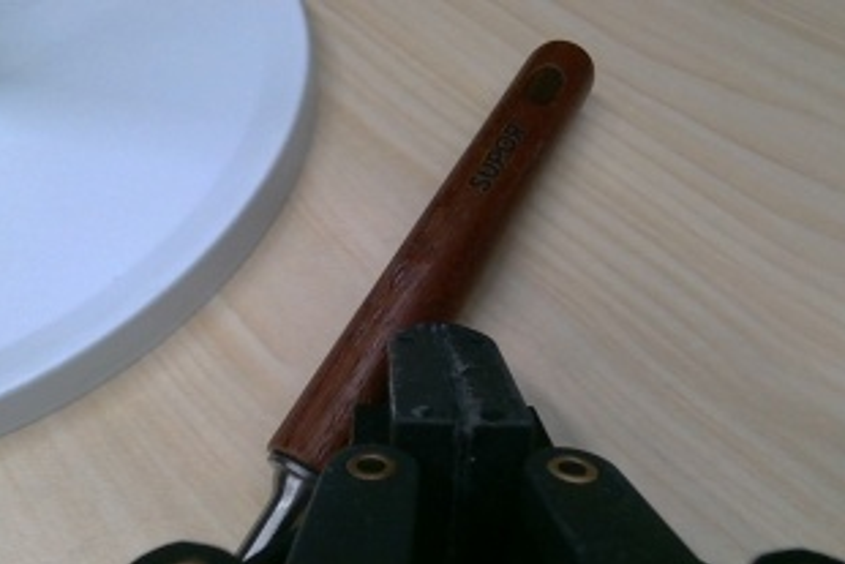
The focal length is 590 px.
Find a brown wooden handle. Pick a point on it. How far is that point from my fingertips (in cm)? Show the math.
Where the fingertips would meet: pixel (424, 361), depth ≈ 11.2 cm
Brown wooden handle: pixel (423, 282), depth ≈ 10.1 cm
Ahead = object depth - fingertip depth = 10.1 - 11.2 = -1.1 cm
Right of the fingertips ≈ -0.1 cm
Down from the fingertips ≈ -1.4 cm
Total distance = sqrt(ahead^2 + right^2 + down^2) = sqrt((-1.1)^2 + (-0.1)^2 + (-1.4)^2) = 1.8 cm
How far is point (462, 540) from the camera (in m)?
0.08
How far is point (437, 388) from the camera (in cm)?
8.1
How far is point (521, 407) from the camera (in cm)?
7.6
